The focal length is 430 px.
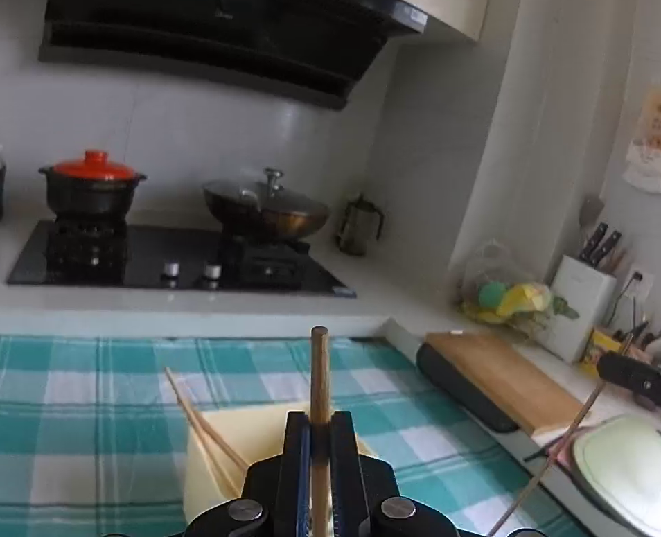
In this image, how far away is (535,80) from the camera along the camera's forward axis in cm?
101.1

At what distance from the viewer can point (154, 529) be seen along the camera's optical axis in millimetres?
351

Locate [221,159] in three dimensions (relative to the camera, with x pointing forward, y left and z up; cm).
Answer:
(121.5, 31.9, 33.0)

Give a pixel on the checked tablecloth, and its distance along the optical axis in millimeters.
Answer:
[42, 446], 395 millimeters

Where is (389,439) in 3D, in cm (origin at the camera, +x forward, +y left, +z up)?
(60.9, -9.2, -25.8)

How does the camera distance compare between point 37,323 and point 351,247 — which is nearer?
point 37,323

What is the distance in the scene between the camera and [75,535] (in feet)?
1.003

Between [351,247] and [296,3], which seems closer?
[296,3]

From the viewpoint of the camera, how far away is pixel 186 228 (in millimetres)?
1175

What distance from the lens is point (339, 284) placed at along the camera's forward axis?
103.2 centimetres

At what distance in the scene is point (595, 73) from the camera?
0.900 metres

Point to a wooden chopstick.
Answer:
[319, 370]

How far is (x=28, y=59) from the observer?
32.85 inches

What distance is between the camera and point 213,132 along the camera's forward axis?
1175 millimetres

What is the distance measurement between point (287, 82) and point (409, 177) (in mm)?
455

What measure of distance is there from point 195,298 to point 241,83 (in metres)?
0.640

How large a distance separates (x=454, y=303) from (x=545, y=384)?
16.27 inches

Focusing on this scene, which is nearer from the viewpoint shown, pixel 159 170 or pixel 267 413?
pixel 267 413

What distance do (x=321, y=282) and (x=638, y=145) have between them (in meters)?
0.926

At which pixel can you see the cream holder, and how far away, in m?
(208, 481), 0.307 m
